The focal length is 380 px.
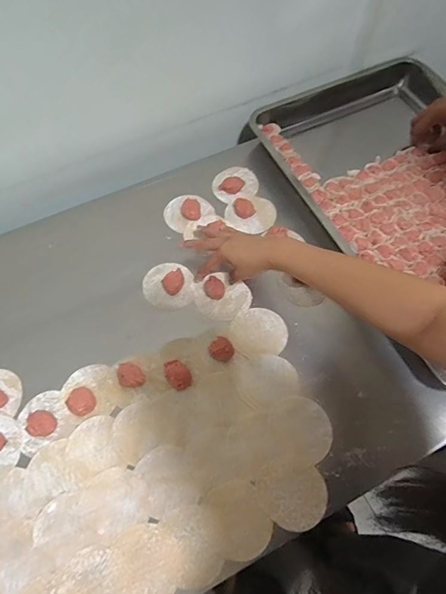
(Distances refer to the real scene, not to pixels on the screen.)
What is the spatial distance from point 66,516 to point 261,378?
30.0cm

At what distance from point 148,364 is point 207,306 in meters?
0.124

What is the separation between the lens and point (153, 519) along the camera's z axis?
461 millimetres

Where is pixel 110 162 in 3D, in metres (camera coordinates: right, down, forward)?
(-0.251, -0.298, 0.839)

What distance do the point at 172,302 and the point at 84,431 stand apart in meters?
0.220

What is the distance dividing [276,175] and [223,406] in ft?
1.389

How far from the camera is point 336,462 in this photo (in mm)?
486

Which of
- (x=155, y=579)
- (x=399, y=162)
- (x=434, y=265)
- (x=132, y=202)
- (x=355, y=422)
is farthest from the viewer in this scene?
(x=132, y=202)

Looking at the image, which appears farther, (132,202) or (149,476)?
(132,202)

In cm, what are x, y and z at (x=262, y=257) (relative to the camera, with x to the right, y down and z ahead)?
(5.2, -5.2, 49.8)

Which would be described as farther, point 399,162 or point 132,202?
point 132,202

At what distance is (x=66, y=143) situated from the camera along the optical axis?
2.696 feet

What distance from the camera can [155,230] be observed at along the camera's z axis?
863 mm

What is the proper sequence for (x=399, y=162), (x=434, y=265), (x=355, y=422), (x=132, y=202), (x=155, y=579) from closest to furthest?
1. (x=155, y=579)
2. (x=355, y=422)
3. (x=434, y=265)
4. (x=399, y=162)
5. (x=132, y=202)

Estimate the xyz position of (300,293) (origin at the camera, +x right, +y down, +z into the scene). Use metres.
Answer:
(0.120, -0.005, 0.586)

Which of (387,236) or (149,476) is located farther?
(387,236)

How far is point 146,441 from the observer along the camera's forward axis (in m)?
0.499

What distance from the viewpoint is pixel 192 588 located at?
16.88 inches

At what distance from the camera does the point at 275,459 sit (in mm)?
490

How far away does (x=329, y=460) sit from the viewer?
488 millimetres

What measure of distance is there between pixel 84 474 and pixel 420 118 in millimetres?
786

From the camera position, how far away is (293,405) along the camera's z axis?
1.691 ft

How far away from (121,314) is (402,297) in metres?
0.674
